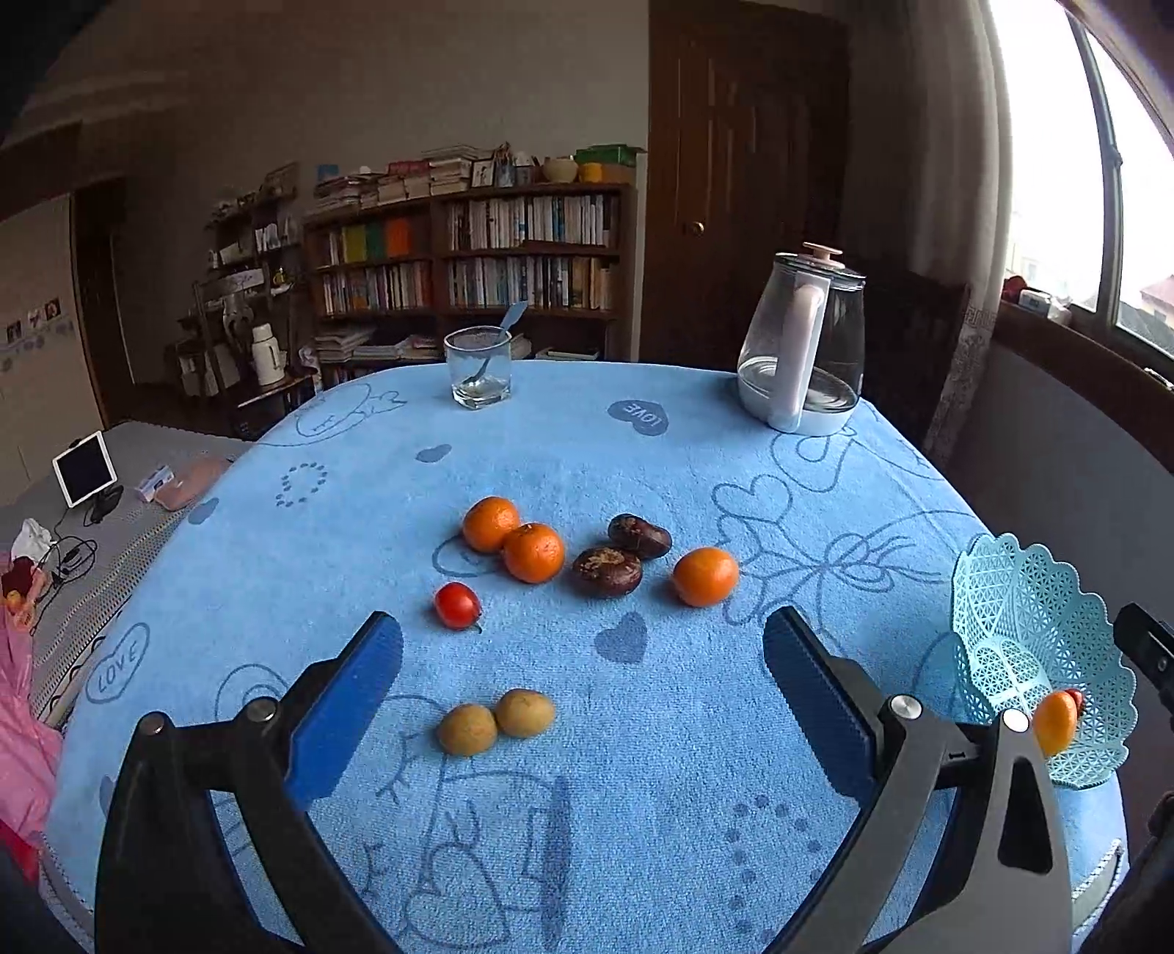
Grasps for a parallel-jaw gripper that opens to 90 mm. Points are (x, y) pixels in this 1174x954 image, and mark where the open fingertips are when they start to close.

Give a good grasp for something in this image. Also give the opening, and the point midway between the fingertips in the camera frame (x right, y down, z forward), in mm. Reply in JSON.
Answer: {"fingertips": [[645, 584], [758, 583]], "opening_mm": 75, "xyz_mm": [77, 64, 273]}

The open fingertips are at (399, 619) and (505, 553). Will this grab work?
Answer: No

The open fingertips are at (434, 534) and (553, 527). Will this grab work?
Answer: Yes

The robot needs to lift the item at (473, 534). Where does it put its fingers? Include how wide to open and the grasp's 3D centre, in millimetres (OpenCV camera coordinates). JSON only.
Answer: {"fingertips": [[480, 582], [553, 525]], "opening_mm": 71, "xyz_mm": [-42, 45, 294]}

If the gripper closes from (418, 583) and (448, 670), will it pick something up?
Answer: No

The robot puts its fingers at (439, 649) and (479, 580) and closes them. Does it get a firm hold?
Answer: Yes

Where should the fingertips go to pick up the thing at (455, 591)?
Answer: [[423, 622], [497, 603]]

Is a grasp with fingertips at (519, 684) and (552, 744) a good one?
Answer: Yes

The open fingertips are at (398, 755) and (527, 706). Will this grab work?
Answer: No

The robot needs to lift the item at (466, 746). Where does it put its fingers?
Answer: [[429, 740], [560, 696]]

